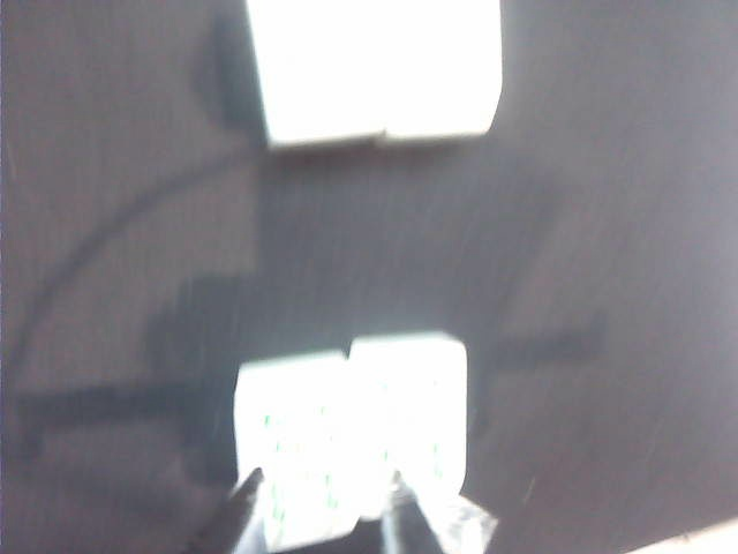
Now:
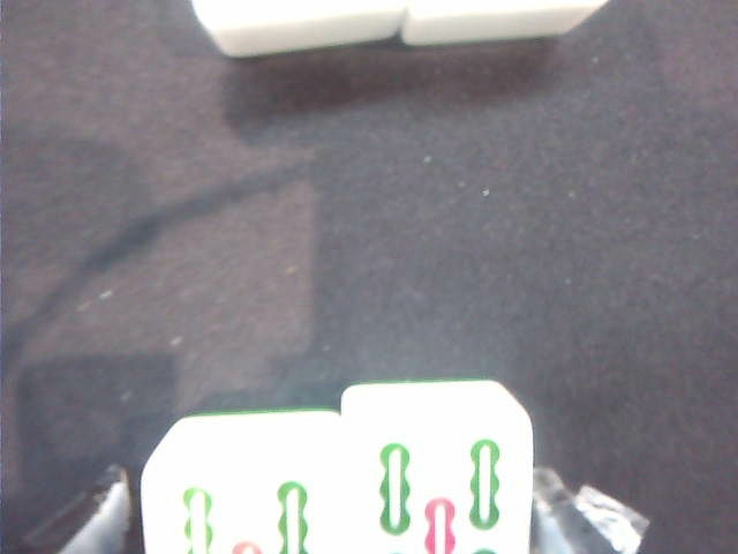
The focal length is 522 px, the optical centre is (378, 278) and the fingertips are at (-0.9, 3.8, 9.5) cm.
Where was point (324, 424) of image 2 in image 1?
[340, 367]
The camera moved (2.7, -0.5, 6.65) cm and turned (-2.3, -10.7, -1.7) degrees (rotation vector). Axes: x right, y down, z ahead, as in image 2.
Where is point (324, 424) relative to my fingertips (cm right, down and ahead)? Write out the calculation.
In image 1: (340, 367)
Lens distortion: small
Without the rotation = (340, 367) rotated by (2.3, 10.7, 1.7) degrees = (435, 346)
Parallax in x = 435 - 324 = 111 px
Pixels from centre = 435 - 378 = 57 px
Depth = (focal length × move right - pixels from centre × move ahead) / parallax = (522 × 2.7 - 57 × 6.65) / 111 = (1409.4 - 379.05) / 111 = 1030.35 / 111 = 9.3 cm
Right of the camera = (x - centre x) × depth / focal length = (324 - 378) × 9.3 / 522 = -1.0 cm
Down from the camera = (y - centre y) × depth / focal length = (424 - 278) × 9.3 / 522 = 2.6 cm
From the fingertips = (right, down, depth) - fingertips = (-1.0, 2.6, 9.3) - (-0.9, 3.8, 9.5) = (-0.1, -1.2, -0.2) cm
Between the fingers? maybe
